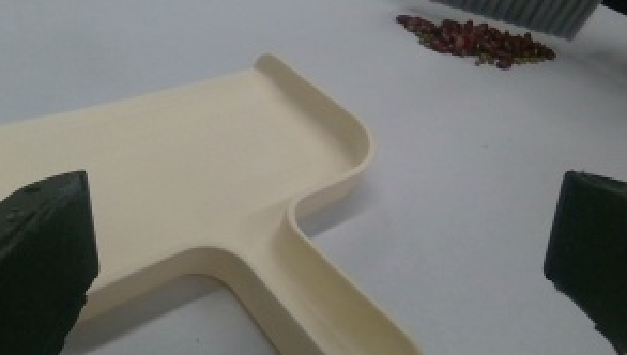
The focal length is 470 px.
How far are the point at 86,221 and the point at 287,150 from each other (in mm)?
140

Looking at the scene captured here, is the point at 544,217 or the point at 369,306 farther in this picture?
the point at 544,217

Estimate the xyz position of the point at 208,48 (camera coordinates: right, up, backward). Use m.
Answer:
(-0.064, 0.079, -0.277)

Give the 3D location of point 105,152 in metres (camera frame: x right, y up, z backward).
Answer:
(-0.086, 0.010, -0.186)

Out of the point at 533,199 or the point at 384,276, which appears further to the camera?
the point at 533,199

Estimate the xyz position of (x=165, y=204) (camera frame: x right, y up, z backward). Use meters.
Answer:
(-0.057, -0.010, -0.175)

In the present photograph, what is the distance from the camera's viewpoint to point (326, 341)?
0.151 metres

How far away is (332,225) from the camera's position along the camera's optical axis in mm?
193

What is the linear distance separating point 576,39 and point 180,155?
0.427 meters

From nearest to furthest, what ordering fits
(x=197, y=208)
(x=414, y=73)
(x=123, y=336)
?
1. (x=123, y=336)
2. (x=197, y=208)
3. (x=414, y=73)

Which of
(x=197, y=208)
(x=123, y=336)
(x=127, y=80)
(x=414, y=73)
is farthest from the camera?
(x=414, y=73)

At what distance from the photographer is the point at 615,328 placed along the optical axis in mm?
82

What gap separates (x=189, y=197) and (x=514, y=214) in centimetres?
15.4

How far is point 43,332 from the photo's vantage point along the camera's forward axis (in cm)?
6.9

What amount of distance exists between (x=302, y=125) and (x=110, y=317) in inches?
5.12

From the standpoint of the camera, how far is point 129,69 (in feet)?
0.785

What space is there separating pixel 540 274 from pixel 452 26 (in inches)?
9.60

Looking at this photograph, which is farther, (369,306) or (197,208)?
(197,208)

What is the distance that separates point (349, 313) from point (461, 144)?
0.147m

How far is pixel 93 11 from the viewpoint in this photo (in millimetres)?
275

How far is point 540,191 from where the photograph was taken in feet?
0.825

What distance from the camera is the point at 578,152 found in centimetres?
29.3

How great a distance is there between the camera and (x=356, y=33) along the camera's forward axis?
34.8 cm
